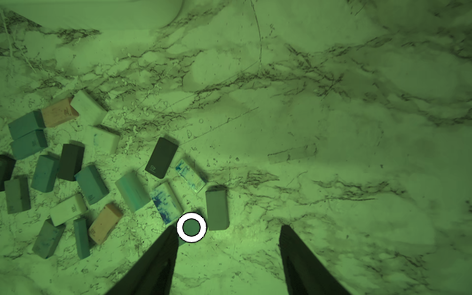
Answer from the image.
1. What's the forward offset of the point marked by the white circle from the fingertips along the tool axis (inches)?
The point marked by the white circle: 3.1 inches.
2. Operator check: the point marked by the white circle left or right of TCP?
From what I can see, left.
